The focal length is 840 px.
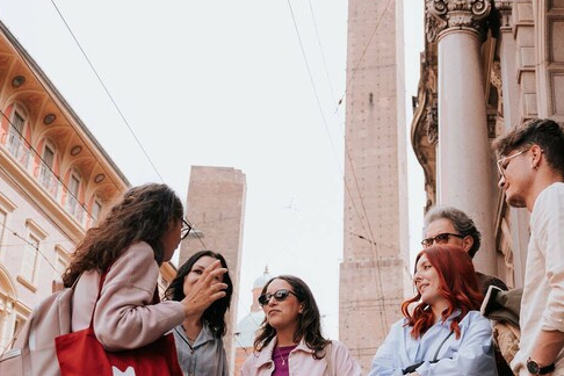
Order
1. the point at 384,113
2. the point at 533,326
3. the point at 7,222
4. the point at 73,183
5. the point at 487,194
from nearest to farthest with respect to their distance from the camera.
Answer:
1. the point at 533,326
2. the point at 487,194
3. the point at 7,222
4. the point at 73,183
5. the point at 384,113

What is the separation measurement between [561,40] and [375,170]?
5852 centimetres

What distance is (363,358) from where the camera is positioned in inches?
2393

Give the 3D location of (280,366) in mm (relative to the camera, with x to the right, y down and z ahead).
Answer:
(-7, 866, 4120)

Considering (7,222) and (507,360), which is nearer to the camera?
(507,360)

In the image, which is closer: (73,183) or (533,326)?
(533,326)

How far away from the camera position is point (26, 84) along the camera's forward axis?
90.5ft

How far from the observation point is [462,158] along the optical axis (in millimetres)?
9204

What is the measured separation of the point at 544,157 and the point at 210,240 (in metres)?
37.1

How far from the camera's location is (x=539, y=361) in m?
2.49

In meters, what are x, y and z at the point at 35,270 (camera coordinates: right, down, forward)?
(-8.40, 2.82, 29.08)

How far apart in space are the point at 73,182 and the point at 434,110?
63.0ft

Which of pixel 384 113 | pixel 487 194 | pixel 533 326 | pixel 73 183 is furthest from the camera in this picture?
pixel 384 113

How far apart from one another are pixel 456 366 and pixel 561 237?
0.79m

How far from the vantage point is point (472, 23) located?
9.97m

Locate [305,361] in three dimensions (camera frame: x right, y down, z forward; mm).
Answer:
(116, 836, 4076)

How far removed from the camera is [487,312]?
3.09 m

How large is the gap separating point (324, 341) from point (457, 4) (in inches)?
270

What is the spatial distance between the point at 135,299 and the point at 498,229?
30.5 feet

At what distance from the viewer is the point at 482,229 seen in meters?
8.84

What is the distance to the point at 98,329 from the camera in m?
2.87

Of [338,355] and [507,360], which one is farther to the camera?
[338,355]

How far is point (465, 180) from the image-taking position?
909 centimetres
